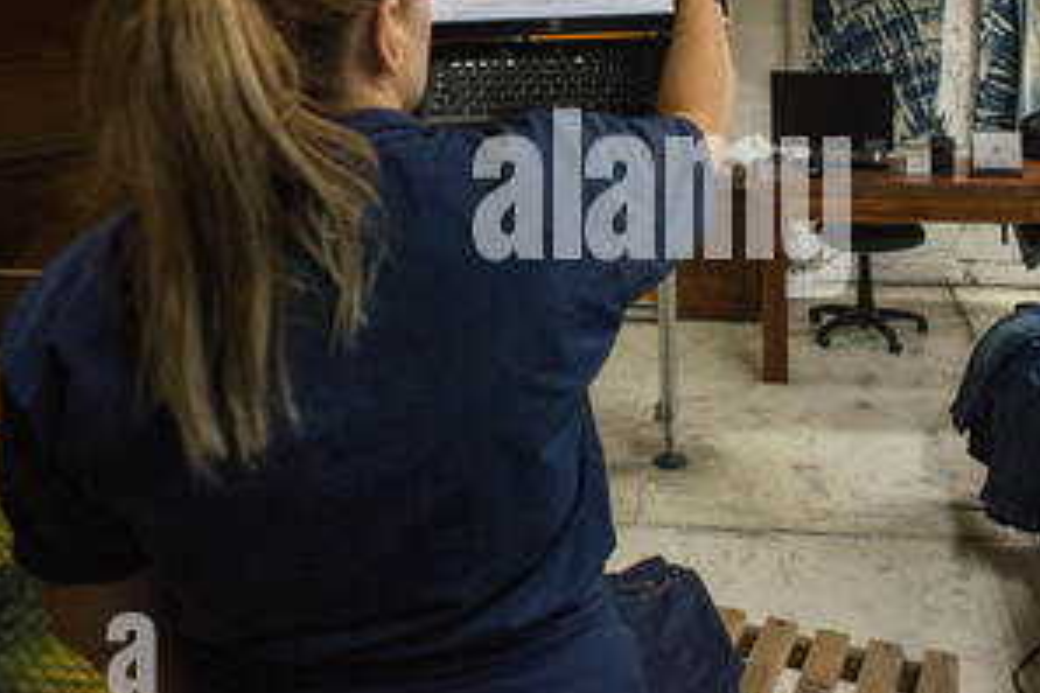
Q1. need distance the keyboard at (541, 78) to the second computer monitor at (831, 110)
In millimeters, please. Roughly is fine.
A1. Around 2130 mm

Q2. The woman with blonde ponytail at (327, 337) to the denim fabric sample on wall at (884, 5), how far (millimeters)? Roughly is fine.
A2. Around 4176 mm

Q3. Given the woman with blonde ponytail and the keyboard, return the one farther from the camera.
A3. The keyboard

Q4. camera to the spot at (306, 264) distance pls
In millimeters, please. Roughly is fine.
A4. Around 840 mm

